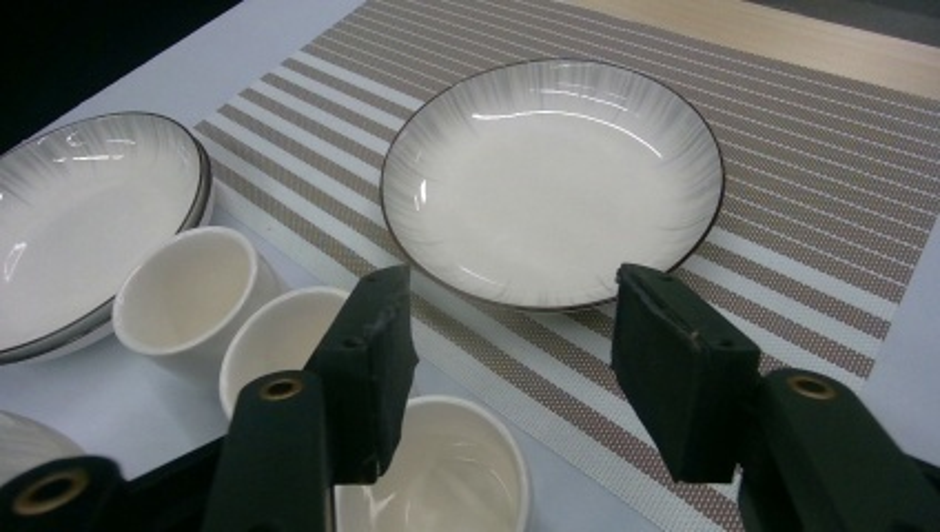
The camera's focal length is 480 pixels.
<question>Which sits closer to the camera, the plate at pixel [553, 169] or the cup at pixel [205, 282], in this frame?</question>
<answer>the cup</answer>
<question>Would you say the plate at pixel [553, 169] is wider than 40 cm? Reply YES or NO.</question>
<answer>NO</answer>
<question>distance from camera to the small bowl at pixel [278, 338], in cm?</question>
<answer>19.9 cm</answer>
